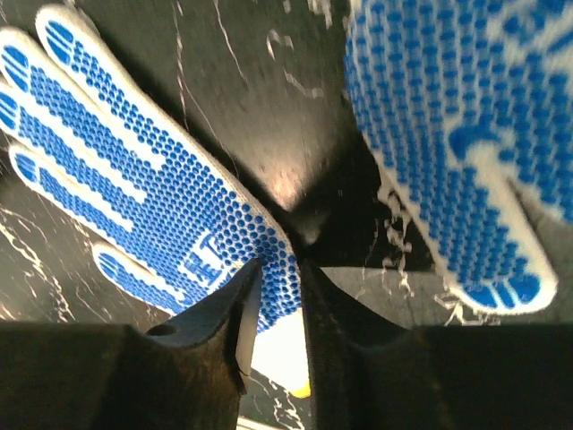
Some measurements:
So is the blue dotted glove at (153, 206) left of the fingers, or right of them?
left

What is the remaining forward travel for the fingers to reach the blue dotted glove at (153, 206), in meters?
0.029 m

